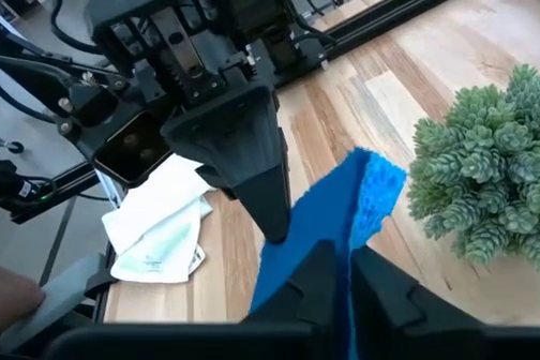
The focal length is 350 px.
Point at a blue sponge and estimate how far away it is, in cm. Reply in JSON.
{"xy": [341, 210], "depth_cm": 11.0}
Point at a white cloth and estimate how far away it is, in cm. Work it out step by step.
Pixel: (152, 226)
Opposite edges: (102, 219), (201, 219)
Size in pixels = 201 - 102 = 99 px
True size: about 14.6 cm
Distance from the camera = focal length * true size / size in pixels = 350 * 14.6 / 99 = 51.6 cm
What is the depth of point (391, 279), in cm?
7.7
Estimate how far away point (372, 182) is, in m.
0.11
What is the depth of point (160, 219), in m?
0.48
